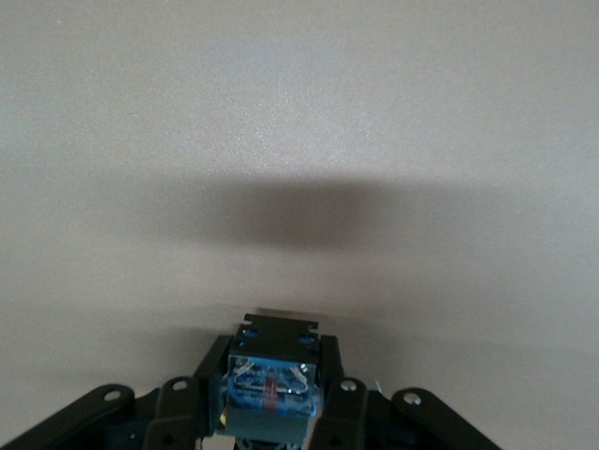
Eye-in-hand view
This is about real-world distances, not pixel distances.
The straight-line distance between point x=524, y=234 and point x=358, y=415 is 11 cm.
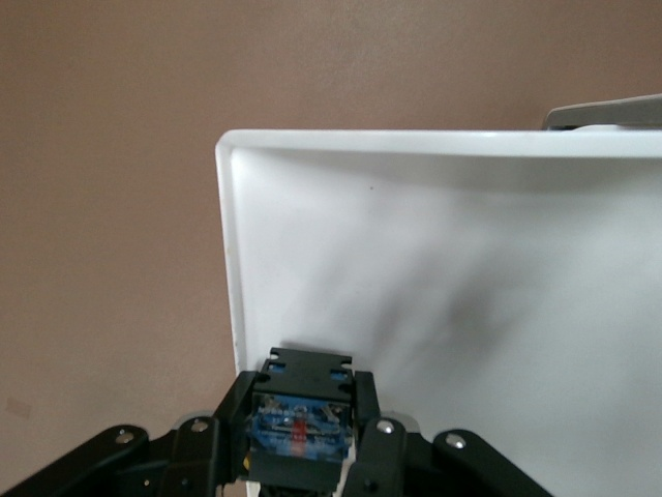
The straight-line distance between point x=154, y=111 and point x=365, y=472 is 36 cm.
